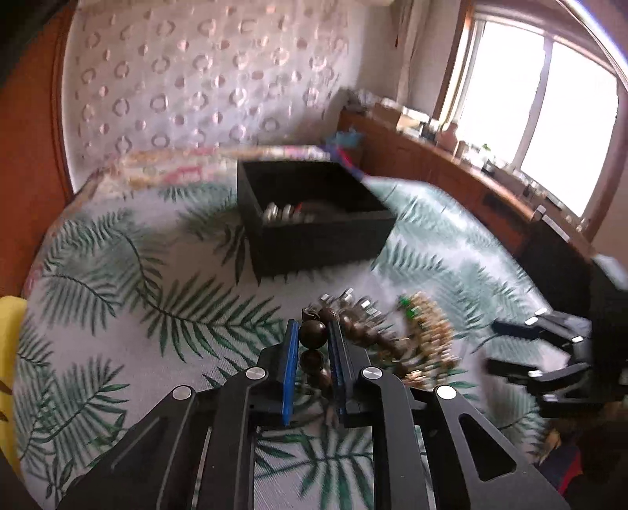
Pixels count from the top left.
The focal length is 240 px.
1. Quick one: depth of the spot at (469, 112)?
It's about 1.37 m away.
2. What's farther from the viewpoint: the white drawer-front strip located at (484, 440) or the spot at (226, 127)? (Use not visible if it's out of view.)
not visible
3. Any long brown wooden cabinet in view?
yes
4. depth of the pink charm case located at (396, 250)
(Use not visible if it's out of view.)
not visible
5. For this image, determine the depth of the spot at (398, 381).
It's roughly 0.07 m from the lens.
